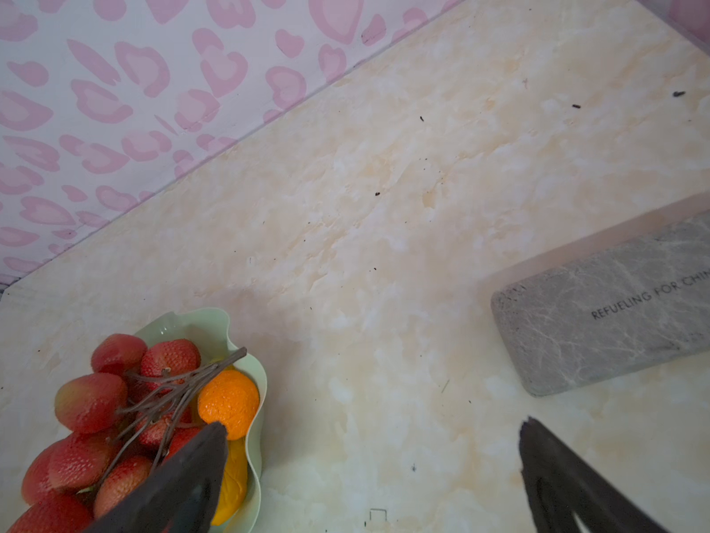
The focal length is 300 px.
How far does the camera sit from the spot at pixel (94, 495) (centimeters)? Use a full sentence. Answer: Looking through the camera, the spot at pixel (94, 495) is about 21.0 cm away.
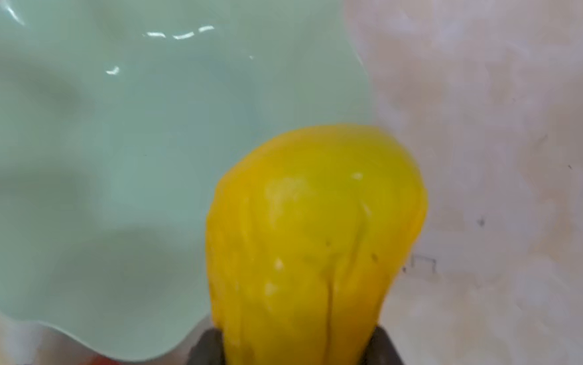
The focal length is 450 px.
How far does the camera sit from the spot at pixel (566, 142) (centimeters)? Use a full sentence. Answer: Looking through the camera, the spot at pixel (566, 142) is about 26.6 cm away.
